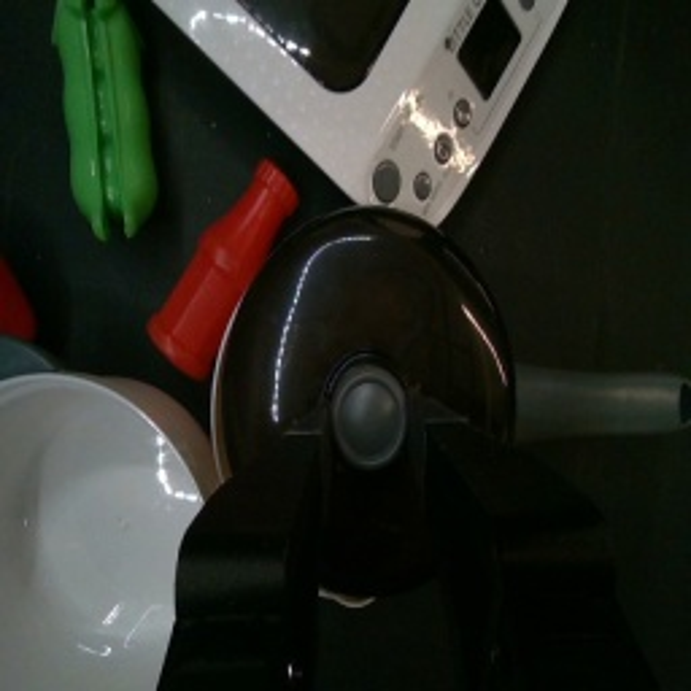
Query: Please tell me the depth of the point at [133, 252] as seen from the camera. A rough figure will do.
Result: 178mm
